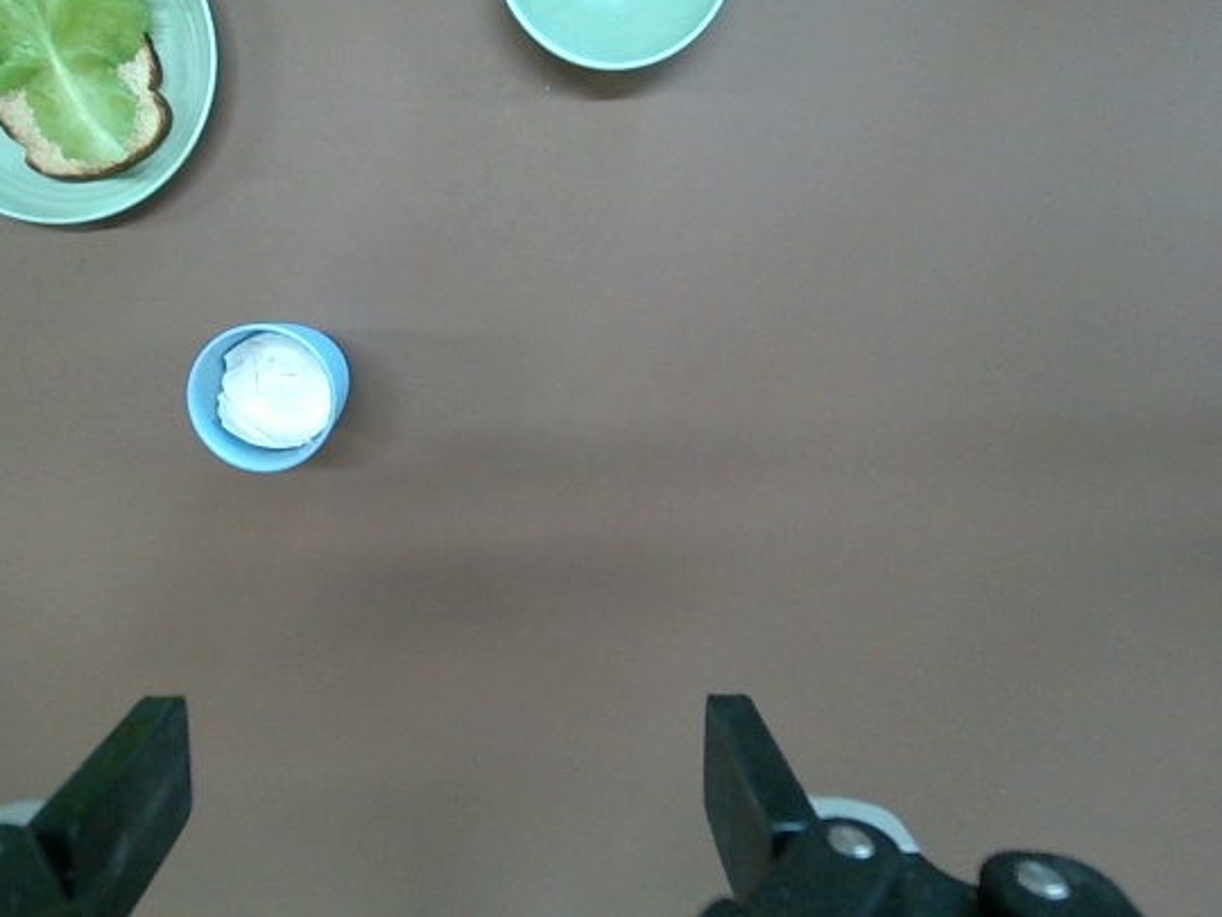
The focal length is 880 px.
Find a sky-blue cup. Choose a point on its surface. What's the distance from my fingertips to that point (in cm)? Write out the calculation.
Where the fingertips would meet: pixel (449, 715), depth ≈ 16.4 cm
Sky-blue cup: pixel (204, 386), depth ≈ 47.7 cm
Forward = object depth - fingertip depth = 47.7 - 16.4 = 31.3 cm
Right of the fingertips ≈ -15.3 cm
Down from the fingertips ≈ -6.1 cm
Straight-line distance = √(forward² + right² + down²) = √(31.3² + (-15.3)² + (-6.1)²) = 35.4 cm
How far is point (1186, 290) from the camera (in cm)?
55.7
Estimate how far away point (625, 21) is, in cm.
52.2
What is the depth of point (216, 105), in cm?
54.1
